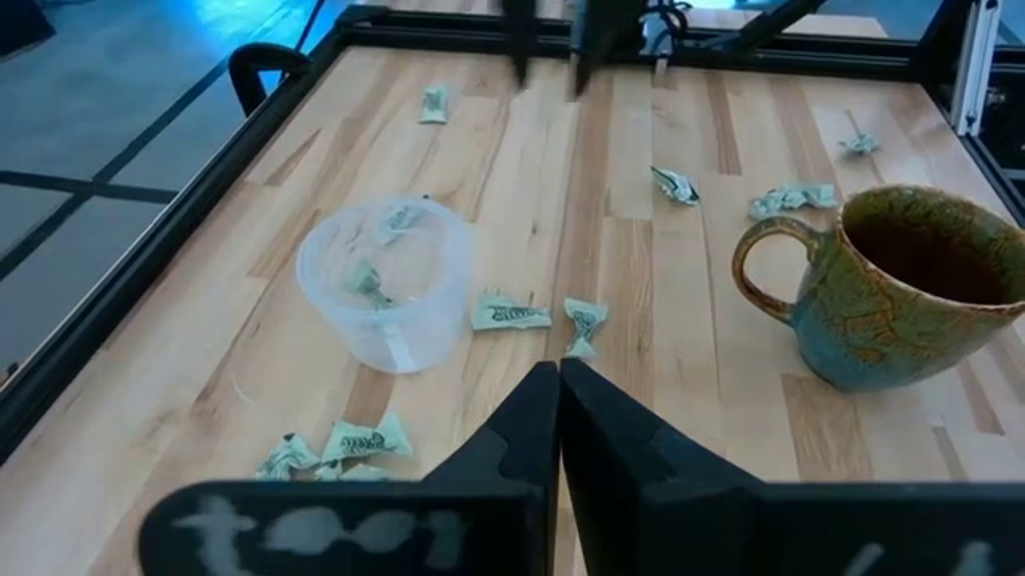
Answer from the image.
In the horizontal range covered by the glazed mug and the cup, is the glazed mug at the left or right end?

right

Suppose the cup is moved to where the glazed mug now sits. Which way does it go in the image, right or left?

right

